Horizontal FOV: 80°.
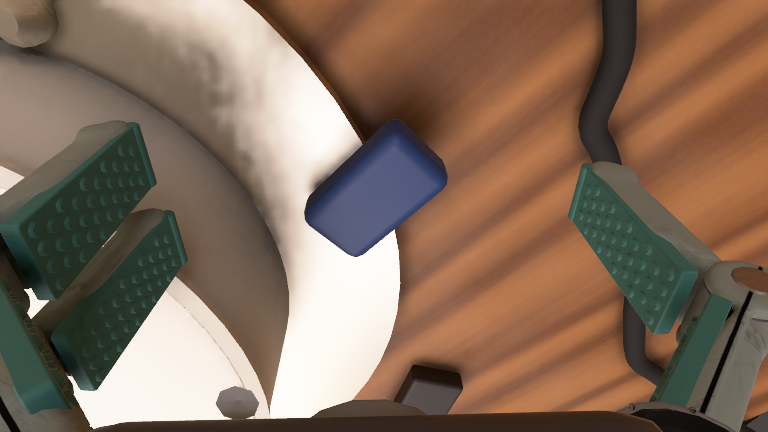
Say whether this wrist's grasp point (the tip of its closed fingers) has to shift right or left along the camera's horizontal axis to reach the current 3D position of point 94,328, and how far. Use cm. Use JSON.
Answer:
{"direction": "left", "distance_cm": 5.9}

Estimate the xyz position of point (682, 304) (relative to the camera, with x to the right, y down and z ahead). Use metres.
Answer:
(0.062, 0.018, 0.095)

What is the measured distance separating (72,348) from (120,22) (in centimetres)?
13.2

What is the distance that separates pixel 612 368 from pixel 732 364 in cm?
26.3

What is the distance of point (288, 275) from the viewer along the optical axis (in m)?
0.243

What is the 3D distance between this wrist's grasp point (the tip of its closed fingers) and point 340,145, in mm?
75

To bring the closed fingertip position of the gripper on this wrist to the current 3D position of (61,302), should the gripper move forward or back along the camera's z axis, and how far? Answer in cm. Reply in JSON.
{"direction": "back", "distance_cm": 3.3}

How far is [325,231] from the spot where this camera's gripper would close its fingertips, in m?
0.073

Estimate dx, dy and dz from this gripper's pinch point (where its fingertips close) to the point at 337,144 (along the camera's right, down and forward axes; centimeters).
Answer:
(-1.6, -2.5, 6.9)

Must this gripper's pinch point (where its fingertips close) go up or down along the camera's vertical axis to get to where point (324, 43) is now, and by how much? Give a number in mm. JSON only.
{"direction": "up", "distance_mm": 64}

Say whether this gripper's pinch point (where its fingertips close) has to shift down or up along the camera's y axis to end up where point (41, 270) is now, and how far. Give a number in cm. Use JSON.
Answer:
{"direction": "down", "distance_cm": 1.7}

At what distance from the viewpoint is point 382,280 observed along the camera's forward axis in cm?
24.5

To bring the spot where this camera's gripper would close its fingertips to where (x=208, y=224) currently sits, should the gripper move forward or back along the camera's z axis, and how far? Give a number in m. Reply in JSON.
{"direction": "forward", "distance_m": 0.046}

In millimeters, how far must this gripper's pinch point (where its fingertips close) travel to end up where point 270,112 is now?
83

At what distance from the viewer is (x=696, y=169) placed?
0.224 meters

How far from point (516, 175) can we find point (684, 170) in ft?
0.269

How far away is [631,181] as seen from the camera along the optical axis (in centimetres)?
12.0

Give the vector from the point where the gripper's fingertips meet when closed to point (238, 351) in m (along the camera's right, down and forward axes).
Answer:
(-0.048, 0.055, 0.032)

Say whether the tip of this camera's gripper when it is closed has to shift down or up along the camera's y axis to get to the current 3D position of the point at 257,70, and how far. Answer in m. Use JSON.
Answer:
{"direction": "up", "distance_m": 0.051}

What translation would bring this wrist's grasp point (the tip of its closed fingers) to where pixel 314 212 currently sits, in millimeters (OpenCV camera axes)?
(-26, 5, 64)
